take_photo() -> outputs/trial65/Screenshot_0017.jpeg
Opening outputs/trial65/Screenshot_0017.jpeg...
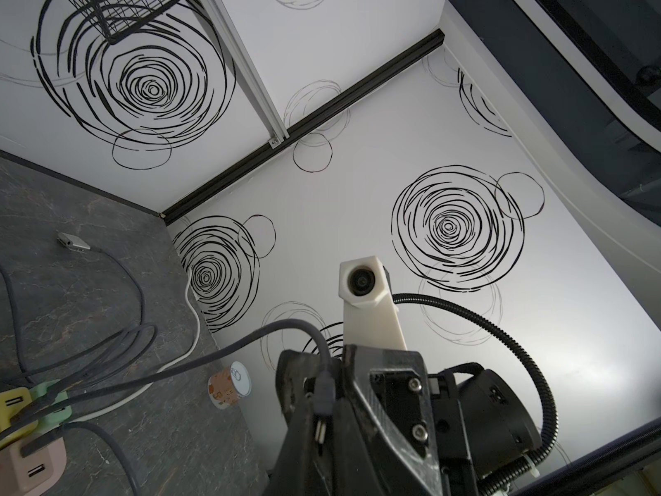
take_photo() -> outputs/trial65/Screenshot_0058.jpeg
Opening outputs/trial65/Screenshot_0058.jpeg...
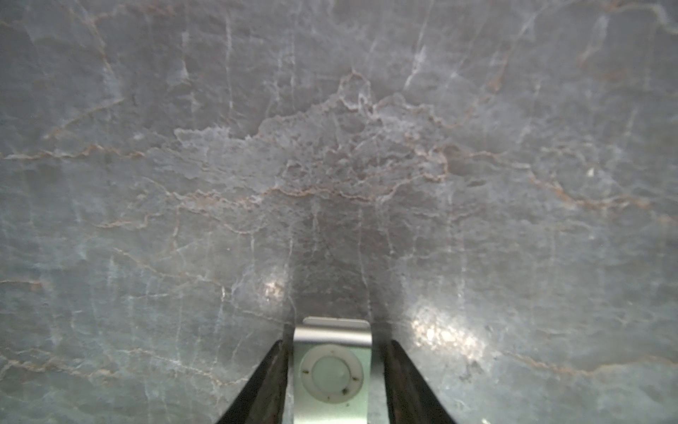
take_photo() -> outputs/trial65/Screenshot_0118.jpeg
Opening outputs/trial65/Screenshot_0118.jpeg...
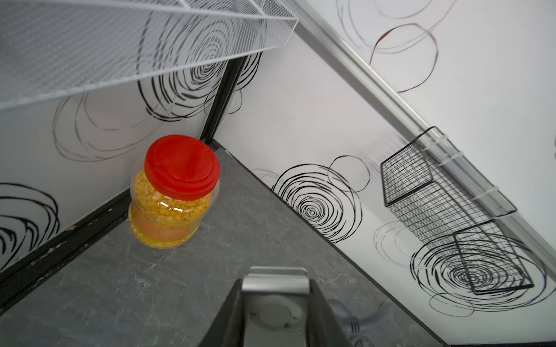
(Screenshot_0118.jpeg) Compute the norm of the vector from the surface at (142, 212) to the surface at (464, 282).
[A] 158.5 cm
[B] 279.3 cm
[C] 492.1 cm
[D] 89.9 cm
D
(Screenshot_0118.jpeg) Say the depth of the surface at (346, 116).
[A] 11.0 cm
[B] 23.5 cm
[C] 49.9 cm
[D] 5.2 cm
C
